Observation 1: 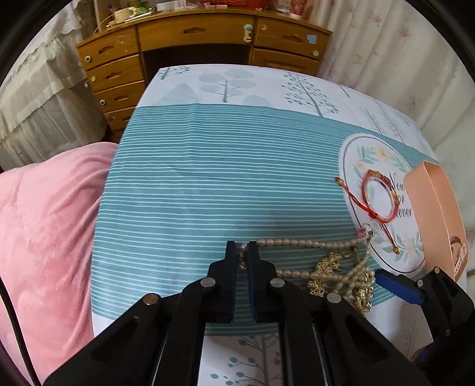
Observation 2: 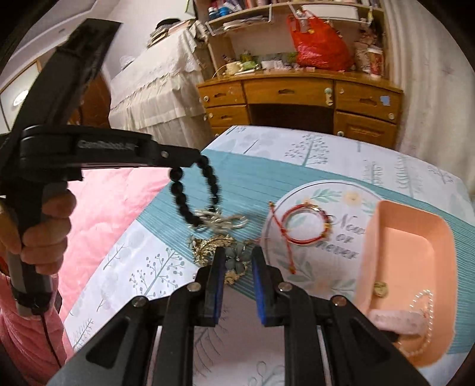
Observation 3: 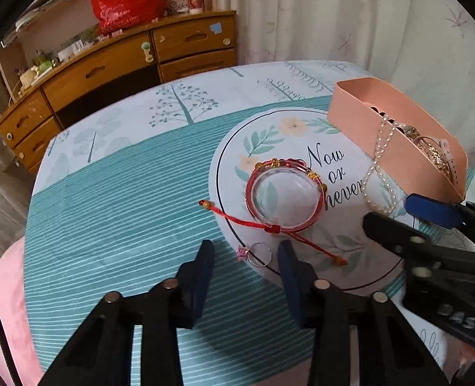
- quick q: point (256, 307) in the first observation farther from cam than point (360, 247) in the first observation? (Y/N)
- N
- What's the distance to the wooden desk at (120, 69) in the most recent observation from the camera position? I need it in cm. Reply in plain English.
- Estimated at 56.6cm.
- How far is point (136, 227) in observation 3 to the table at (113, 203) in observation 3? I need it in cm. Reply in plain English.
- Just about 3.8cm.
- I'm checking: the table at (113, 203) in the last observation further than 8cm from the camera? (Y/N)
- Y
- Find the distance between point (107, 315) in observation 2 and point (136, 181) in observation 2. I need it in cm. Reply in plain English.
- 59.4cm
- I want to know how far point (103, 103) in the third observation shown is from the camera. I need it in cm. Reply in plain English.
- 63.0cm from the camera.
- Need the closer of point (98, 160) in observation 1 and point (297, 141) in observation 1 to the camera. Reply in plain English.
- Point (297, 141) in observation 1 is nearer.
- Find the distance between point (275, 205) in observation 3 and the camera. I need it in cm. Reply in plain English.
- 14.6cm, roughly.
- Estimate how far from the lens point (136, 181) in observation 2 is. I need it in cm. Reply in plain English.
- Looks like 66.5cm.
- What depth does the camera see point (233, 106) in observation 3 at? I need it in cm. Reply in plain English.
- Around 21.9cm.
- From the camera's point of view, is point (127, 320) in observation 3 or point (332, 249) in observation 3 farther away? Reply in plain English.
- Point (332, 249) in observation 3 sits farther back.
